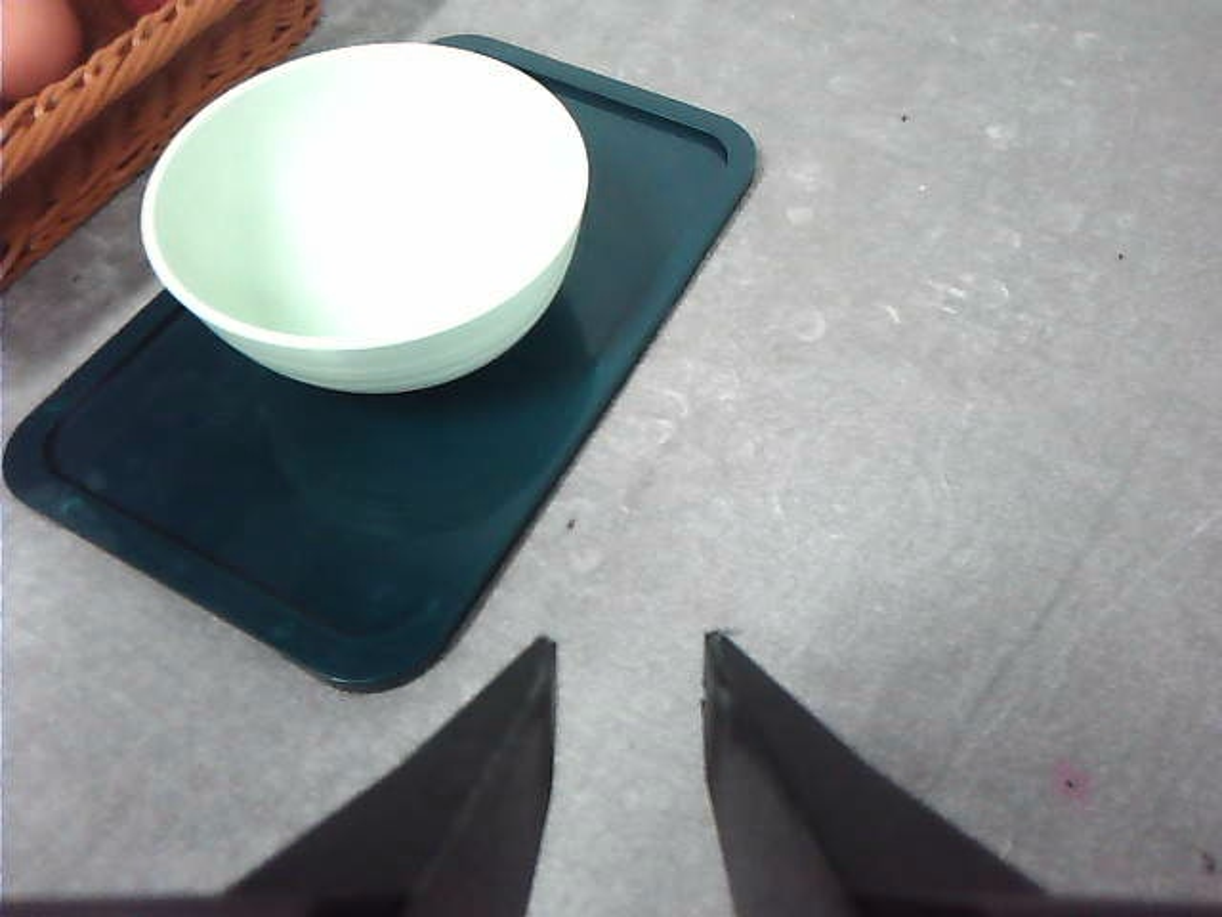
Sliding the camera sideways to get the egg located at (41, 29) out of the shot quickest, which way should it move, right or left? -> right
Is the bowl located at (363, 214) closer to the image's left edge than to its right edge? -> yes
